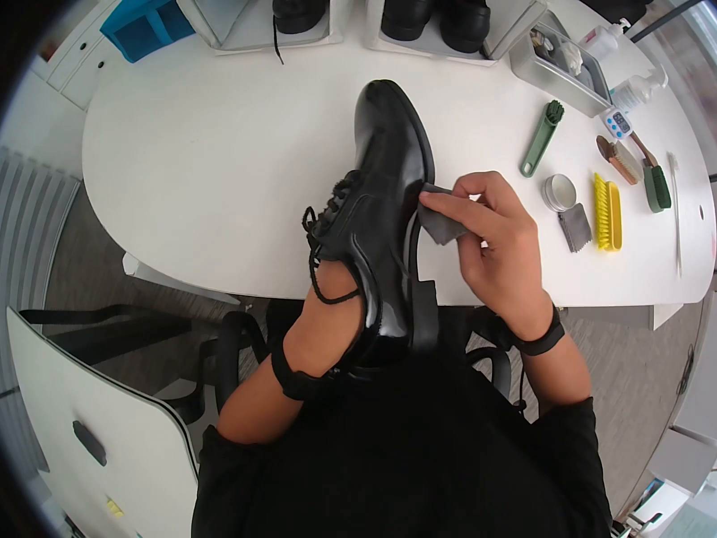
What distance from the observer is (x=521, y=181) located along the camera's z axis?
0.34m

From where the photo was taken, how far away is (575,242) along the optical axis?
0.33m

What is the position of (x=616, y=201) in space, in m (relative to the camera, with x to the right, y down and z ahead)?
(0.457, -0.130, 0.318)

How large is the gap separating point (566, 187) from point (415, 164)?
0.28 meters

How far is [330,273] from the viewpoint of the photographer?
0.771ft

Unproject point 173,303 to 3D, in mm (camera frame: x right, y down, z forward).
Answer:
(-827, 141, 1007)

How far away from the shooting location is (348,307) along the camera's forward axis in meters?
0.22

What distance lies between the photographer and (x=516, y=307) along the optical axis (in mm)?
204

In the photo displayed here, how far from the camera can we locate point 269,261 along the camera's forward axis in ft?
1.01

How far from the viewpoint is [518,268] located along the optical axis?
0.18 metres

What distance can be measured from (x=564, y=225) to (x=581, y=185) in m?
0.10

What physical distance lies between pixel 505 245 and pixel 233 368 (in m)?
0.44

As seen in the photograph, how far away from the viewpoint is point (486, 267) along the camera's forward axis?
207mm

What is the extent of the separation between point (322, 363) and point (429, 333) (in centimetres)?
10.7

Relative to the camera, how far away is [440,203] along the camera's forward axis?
212 mm

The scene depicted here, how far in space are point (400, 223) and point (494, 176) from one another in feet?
0.29

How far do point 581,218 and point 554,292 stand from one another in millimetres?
133

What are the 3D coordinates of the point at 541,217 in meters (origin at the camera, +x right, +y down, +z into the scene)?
(0.269, -0.081, 0.337)
